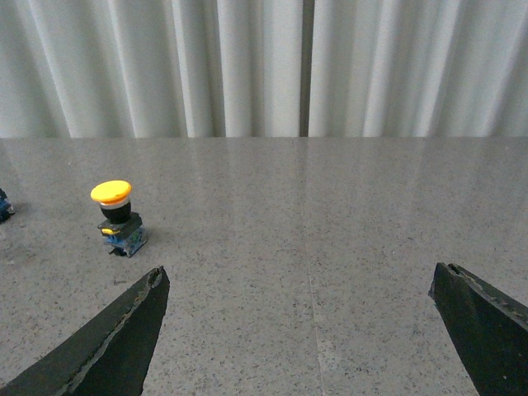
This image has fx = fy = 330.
- Give the along-axis distance from the fingertip plane to the yellow cap.
- That'd be 0.211m.
- Is the yellow cap rightward of where the gripper currently is?
- no
